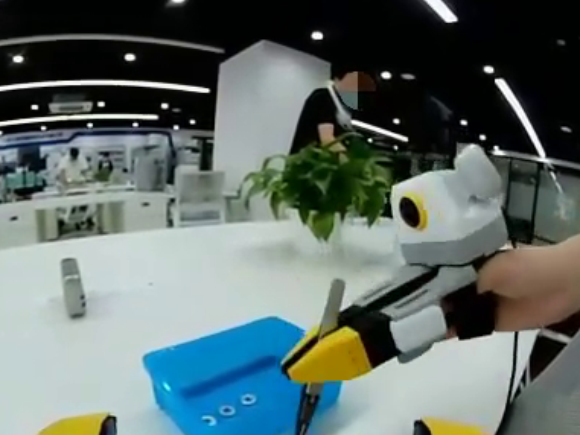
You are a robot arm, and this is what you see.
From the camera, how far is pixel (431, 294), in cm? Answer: 17.7
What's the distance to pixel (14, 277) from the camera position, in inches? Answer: 20.6
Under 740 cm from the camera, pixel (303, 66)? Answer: Yep
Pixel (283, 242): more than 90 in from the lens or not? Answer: Nope
